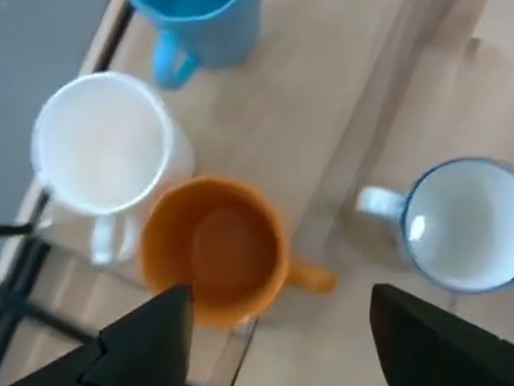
Operator: Could you tell me whether the white cup located at (x=100, y=138) would fit into a gap 5 inches wide? Yes or no?
Robot: yes
Operator: what is distance between the white cup located at (x=100, y=138) and the orange cup located at (x=217, y=248)
Robot: approx. 4.4 inches
Operator: Given the white cup located at (x=100, y=138) and the orange cup located at (x=217, y=248), return the one farther from the camera.
Robot: the orange cup
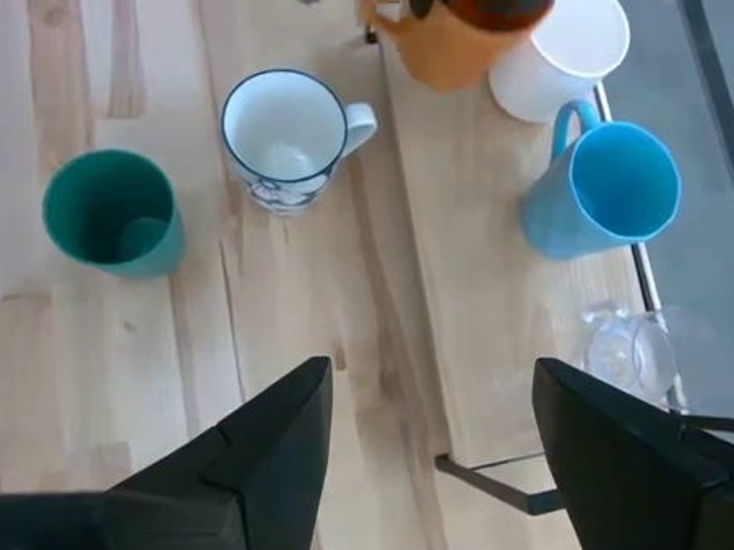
Operator: Could you tell me whether the patterned mug located at (x=283, y=137) would fit into a gap 2.6 inches wide? Yes or no?
Robot: no
Operator: what is distance between the teal cup located at (x=112, y=208) and the blue mug located at (x=606, y=187)
Robot: approx. 15.1 inches
